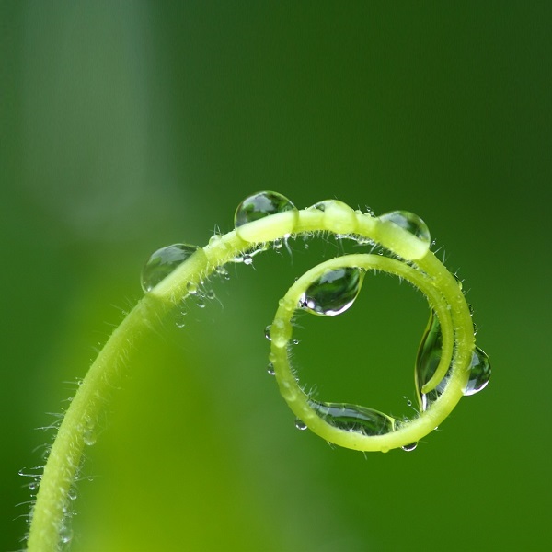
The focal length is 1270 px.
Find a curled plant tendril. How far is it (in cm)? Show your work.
Pixel: (307, 294)
Endpoints: (68, 408), (454, 280)
Apparent size = sqrt((454 - 68)**2 + (408 - 280)**2) = 407 px
Real size ~ 1.8 cm
Distance from the camera = focal length * real size / apparent size = 1270 * 1.8 / 407 = 5.6 cm
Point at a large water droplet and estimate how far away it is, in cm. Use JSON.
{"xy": [429, 362], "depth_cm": 5.9}
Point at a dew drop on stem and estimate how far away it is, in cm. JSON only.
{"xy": [164, 263], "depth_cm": 5.7}
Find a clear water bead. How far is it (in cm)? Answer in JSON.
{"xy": [354, 418], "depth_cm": 5.9}
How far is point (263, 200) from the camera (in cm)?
5.7
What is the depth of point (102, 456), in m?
0.07
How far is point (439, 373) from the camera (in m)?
0.06
